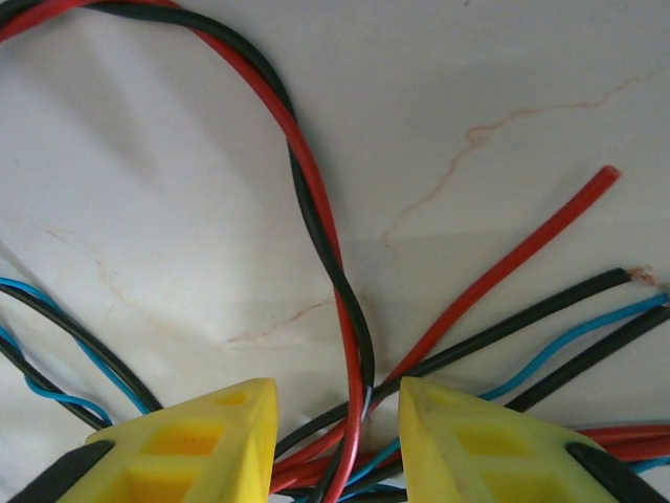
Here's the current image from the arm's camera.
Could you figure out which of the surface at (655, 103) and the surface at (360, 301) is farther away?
the surface at (360, 301)
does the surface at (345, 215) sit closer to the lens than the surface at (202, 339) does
yes
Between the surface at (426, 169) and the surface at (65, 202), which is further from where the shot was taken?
the surface at (65, 202)
